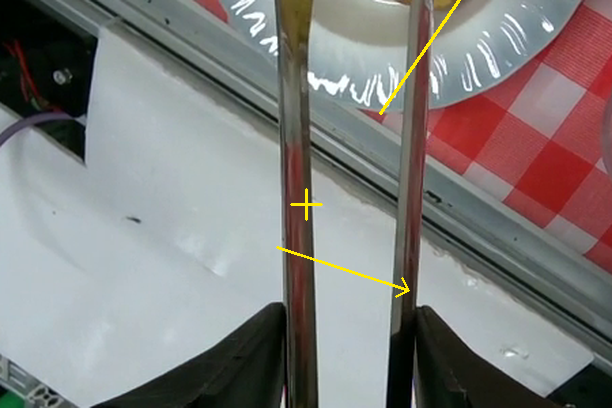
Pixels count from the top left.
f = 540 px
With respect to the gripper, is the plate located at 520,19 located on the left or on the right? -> right
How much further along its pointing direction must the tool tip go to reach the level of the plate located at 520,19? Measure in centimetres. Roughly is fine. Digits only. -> 16
